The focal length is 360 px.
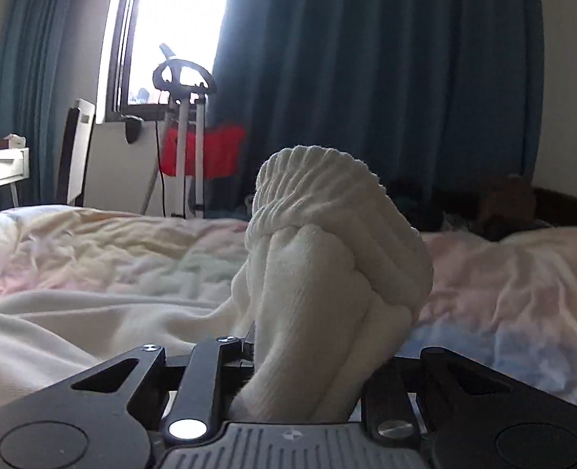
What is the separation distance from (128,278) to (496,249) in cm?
63.3

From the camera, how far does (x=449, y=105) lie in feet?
5.131

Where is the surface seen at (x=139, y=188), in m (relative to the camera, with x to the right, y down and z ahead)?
(-0.758, -0.234, 1.685)

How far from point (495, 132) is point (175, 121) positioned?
1564 mm

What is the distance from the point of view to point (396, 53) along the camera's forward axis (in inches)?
57.41

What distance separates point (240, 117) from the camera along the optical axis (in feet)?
5.038

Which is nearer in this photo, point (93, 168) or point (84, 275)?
point (84, 275)

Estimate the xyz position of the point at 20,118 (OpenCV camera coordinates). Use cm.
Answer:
(-153.5, -66.7, 151.2)

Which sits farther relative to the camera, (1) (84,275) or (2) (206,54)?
(2) (206,54)

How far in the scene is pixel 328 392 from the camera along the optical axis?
80mm

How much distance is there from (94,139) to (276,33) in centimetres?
108.2

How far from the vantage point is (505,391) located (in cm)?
6.8

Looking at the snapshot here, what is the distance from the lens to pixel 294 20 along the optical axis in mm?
1393

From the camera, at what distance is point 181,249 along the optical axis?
520 millimetres

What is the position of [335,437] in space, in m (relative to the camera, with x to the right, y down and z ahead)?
(0.009, 0.037, 0.057)

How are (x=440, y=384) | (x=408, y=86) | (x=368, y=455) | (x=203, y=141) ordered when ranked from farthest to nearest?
1. (x=408, y=86)
2. (x=203, y=141)
3. (x=440, y=384)
4. (x=368, y=455)

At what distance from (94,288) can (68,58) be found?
186.2 cm

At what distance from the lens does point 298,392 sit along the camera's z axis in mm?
78

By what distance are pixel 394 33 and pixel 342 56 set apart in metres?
0.295

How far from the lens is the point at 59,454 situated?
44 millimetres

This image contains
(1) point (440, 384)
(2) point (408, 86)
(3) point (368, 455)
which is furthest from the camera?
(2) point (408, 86)

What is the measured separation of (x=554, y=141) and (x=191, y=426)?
2.007 metres

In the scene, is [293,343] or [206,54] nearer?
[293,343]
